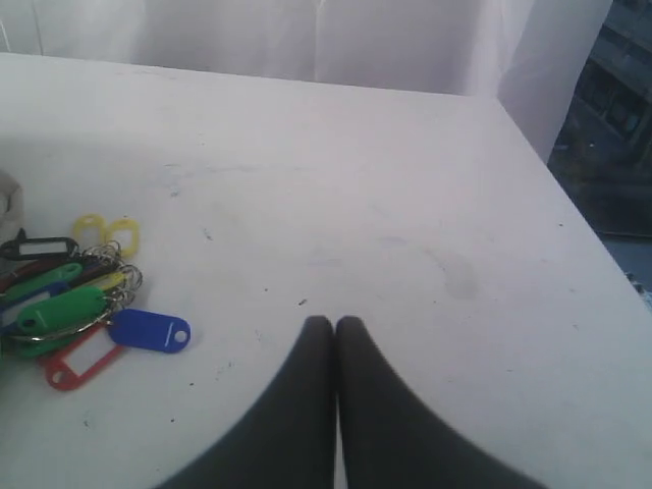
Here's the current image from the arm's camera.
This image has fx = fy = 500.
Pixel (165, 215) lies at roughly 43.0 centimeters from the camera.
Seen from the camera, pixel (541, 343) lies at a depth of 35.0 centimeters.
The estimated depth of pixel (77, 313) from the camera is 30.7 centimeters.
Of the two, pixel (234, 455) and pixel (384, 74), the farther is pixel (384, 74).
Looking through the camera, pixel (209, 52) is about 75.8 centimeters away.
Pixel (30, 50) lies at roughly 76.9 centimeters from the camera.
